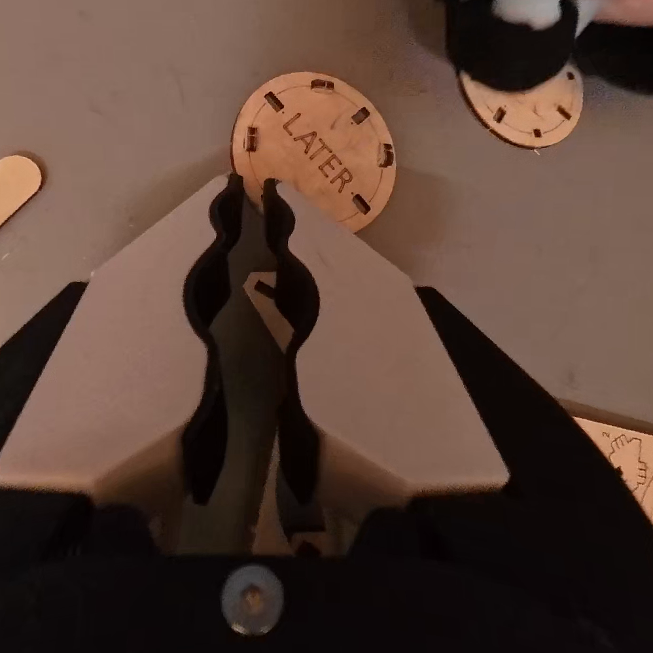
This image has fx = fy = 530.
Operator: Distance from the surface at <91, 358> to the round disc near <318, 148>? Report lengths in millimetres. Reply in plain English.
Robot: My estimate is 102 mm.
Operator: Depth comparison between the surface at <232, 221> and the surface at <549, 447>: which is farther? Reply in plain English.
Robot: The surface at <232, 221> is more distant.
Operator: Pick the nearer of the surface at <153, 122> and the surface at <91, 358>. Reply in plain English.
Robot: The surface at <91, 358> is in front.
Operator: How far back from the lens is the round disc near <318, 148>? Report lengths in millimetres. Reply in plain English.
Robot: Depth: 154 mm.
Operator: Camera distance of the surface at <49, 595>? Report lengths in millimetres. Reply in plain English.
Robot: Estimated at 52 mm.
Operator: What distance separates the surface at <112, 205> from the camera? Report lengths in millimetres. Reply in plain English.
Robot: About 132 mm.
